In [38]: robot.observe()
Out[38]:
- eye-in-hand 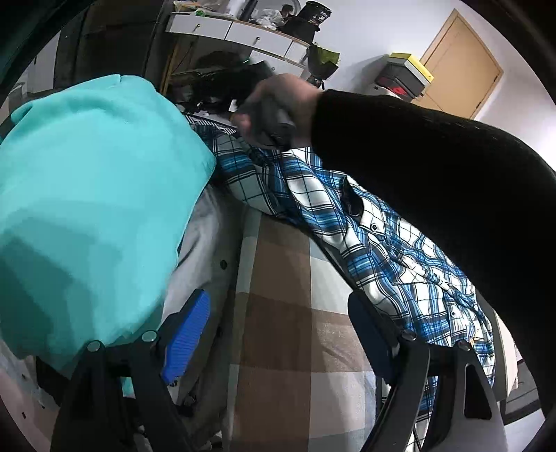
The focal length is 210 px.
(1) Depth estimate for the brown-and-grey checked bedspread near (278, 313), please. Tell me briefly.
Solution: About 17.7 centimetres from the camera.
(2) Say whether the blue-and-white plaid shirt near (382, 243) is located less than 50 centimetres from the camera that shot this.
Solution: Yes.
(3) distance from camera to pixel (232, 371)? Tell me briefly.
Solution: The camera is 13.3 centimetres from pixel (232, 371).
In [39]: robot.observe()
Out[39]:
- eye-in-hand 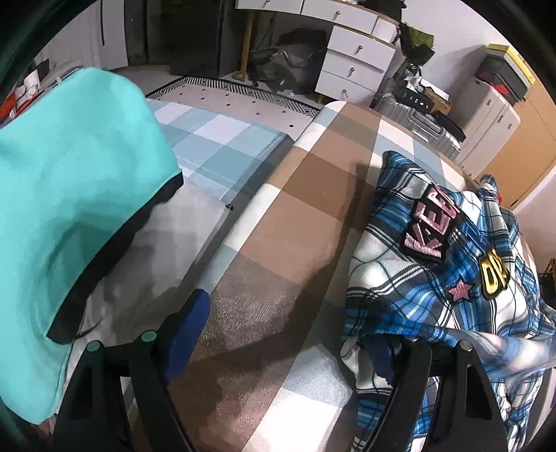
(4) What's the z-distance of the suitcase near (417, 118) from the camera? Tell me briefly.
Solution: Around 65.3 centimetres.
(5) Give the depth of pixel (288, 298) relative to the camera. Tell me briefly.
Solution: Approximately 11.8 centimetres.
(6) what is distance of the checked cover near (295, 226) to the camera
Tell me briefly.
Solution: Around 14.1 centimetres.
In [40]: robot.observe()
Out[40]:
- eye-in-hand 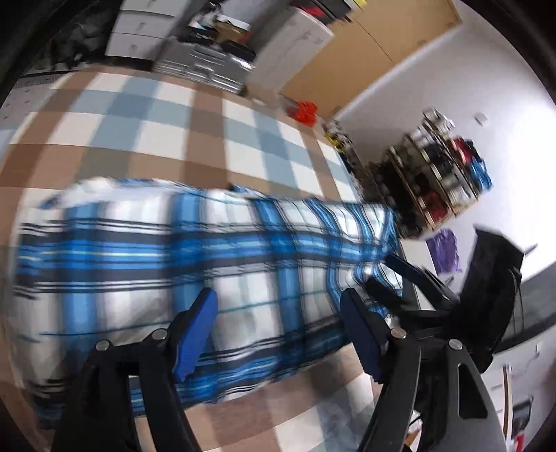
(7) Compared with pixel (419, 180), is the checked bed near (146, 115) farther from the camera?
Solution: No.
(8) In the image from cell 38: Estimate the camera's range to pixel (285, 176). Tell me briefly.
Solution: 24.2 centimetres, roughly.
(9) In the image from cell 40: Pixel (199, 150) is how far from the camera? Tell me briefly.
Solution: Maybe 24.9 centimetres.
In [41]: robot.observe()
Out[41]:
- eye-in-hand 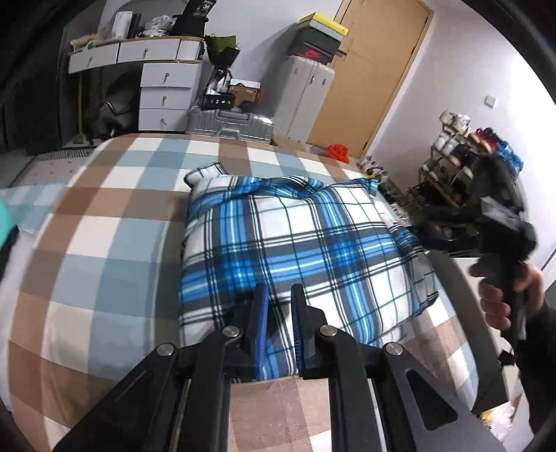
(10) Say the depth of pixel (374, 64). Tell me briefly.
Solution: The camera is 130.0 centimetres from pixel (374, 64).
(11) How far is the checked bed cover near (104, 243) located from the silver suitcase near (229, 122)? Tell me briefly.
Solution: It comes to 94.4 centimetres.
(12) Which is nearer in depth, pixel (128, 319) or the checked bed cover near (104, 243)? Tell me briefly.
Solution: Pixel (128, 319) sits closer.
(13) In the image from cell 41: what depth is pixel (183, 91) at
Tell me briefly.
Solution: Looks like 90.4 centimetres.
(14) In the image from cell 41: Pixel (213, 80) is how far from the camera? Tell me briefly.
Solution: 97.2 centimetres or so.
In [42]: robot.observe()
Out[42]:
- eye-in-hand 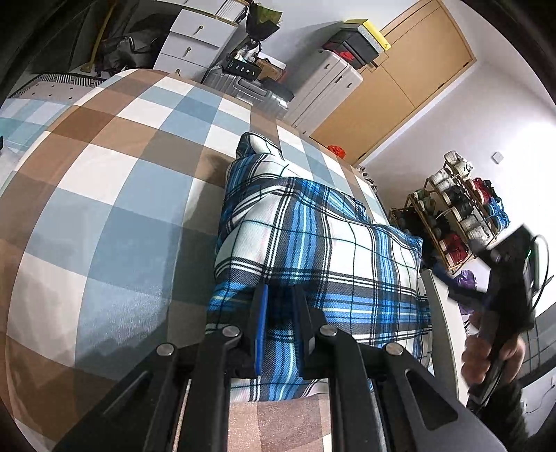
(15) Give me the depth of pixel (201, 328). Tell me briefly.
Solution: Roughly 14.0 centimetres.
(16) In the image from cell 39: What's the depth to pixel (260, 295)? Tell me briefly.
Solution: Looks like 11.6 centimetres.
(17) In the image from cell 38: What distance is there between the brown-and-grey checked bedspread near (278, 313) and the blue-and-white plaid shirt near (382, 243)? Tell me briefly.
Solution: The distance is about 17.8 centimetres.
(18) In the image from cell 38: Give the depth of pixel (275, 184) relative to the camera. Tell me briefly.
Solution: 23.8 centimetres.
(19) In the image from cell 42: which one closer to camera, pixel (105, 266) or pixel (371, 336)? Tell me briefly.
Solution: That would be pixel (105, 266).
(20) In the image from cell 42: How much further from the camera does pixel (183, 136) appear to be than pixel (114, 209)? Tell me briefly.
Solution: Pixel (183, 136) sits 8.9 centimetres further back.
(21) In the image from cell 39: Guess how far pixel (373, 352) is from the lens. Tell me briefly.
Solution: It's roughly 7.6 centimetres from the lens.
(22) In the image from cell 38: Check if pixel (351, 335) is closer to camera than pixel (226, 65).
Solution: Yes.
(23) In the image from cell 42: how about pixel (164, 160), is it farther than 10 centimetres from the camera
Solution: Yes.
